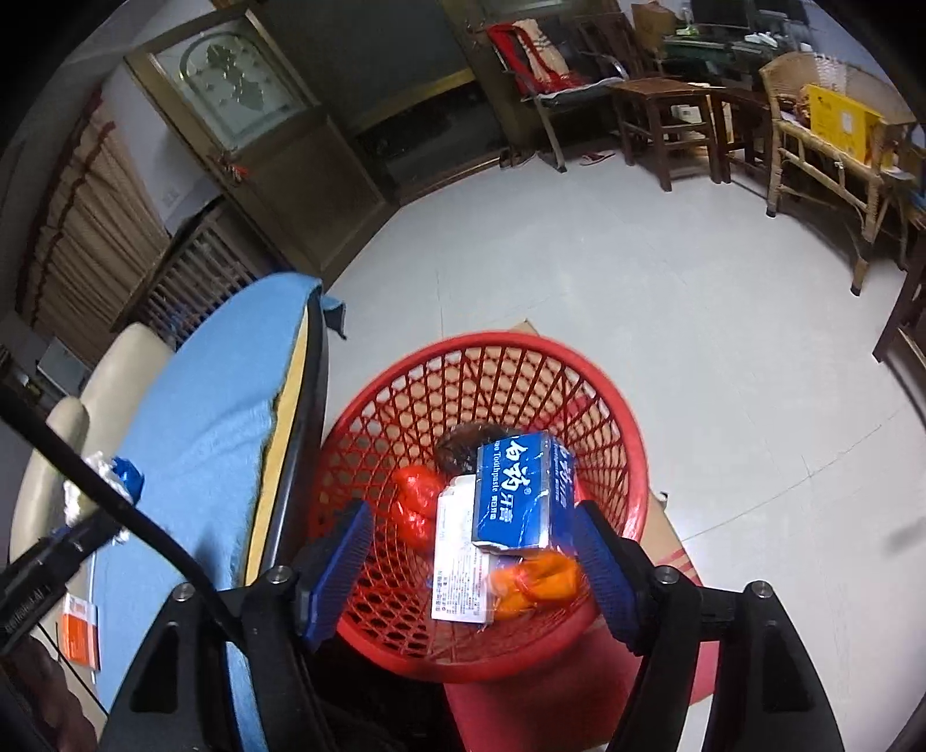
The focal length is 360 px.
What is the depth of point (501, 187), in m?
1.775
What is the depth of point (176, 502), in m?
0.271
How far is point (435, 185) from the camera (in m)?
2.165
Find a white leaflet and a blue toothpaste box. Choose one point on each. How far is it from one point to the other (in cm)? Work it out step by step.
White leaflet: pixel (456, 555), depth ≈ 25.7 cm
Blue toothpaste box: pixel (521, 490), depth ≈ 24.4 cm
Difference across the image ≈ 7.1 cm
Depth difference = 25.7 - 24.4 = 1.3 cm
Total distance = √(difference across the image² + depth difference²) = √(7.1² + 1.3²) = 7.2 cm
